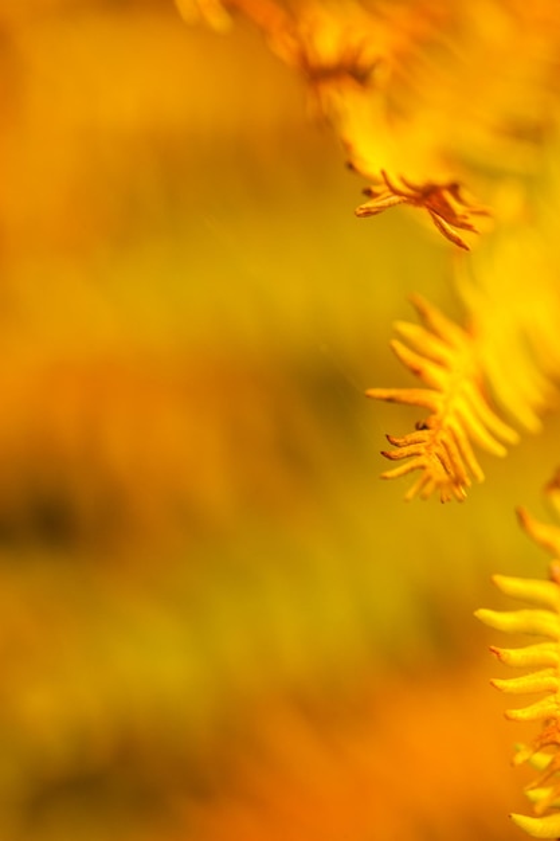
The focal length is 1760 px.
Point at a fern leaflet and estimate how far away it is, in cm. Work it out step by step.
Pixel: (445, 409)
Opposite edges: (423, 298), (453, 497)
Size in the image = √((453 − 423)² + (497 − 298)²) = 201 px
True size ≈ 3.2 cm
Distance from the camera = focal length × true size ÷ size in the image = 1760 × 3.2 ÷ 201 = 28.0 cm
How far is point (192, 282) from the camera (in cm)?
28.6
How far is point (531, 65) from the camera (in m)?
0.296
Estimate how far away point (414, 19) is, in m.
0.296
